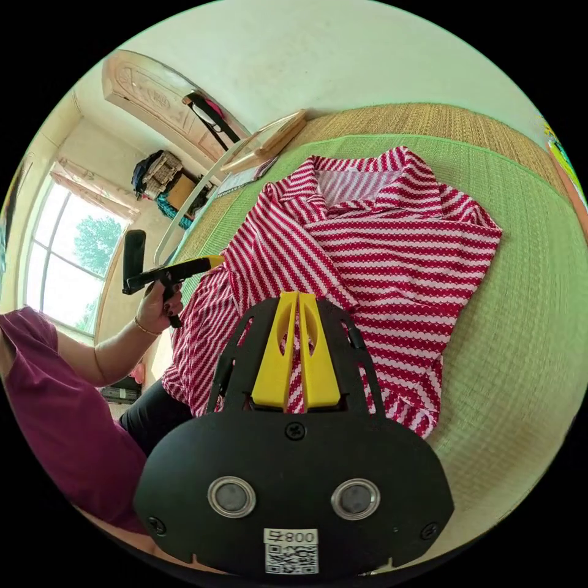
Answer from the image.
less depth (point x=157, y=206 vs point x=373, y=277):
point x=373, y=277
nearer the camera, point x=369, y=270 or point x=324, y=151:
point x=369, y=270
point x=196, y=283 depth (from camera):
452mm
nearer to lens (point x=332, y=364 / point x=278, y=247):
point x=332, y=364
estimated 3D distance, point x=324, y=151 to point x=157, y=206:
2885mm
